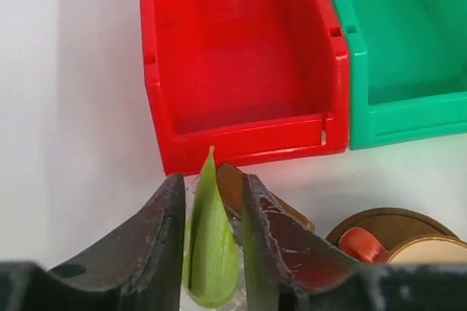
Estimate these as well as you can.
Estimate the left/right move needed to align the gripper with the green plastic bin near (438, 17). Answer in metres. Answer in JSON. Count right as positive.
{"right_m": 0.180}
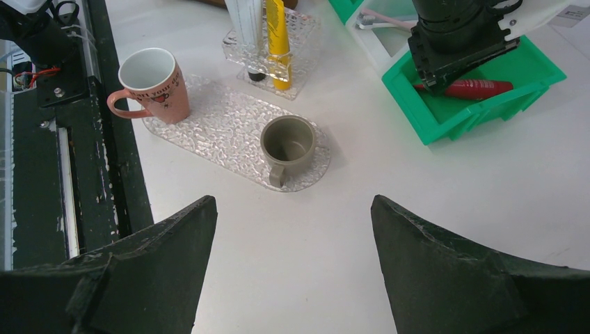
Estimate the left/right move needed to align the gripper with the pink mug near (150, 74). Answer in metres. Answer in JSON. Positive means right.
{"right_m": -0.188}
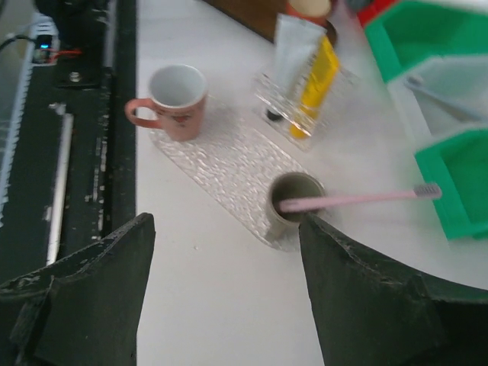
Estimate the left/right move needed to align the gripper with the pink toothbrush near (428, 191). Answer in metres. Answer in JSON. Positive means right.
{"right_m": 0.178}
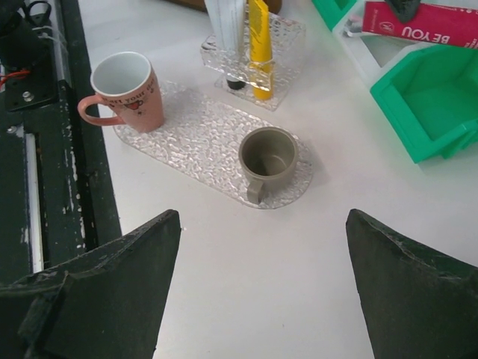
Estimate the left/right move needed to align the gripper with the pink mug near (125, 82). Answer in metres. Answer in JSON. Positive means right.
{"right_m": -0.172}
